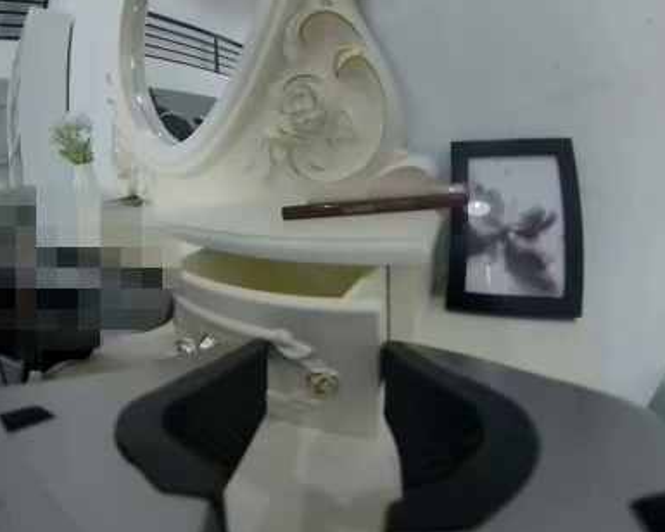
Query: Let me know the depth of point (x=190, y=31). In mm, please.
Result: Seen from the camera, point (x=190, y=31) lies at a depth of 1842 millimetres.
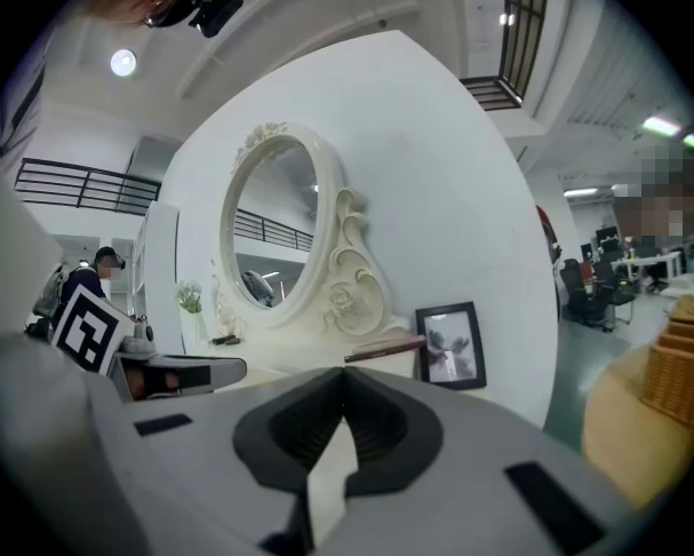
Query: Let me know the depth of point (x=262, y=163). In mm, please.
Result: Seen from the camera, point (x=262, y=163) lies at a depth of 536 millimetres.
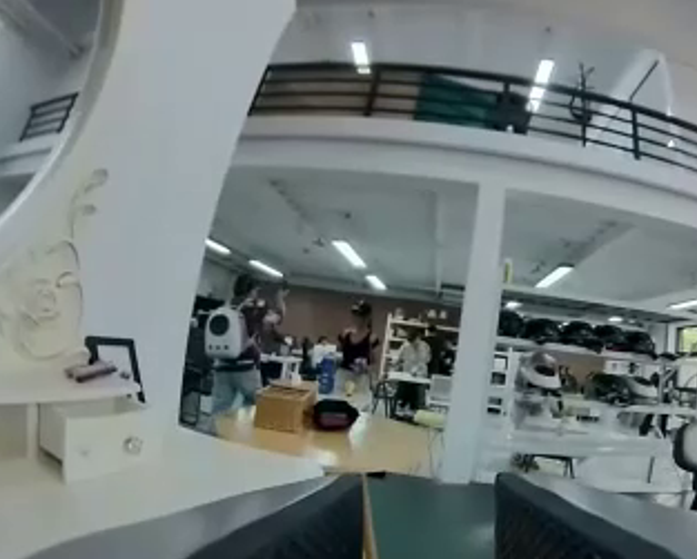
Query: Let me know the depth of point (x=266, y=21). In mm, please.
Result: Seen from the camera, point (x=266, y=21) lies at a depth of 913 millimetres.
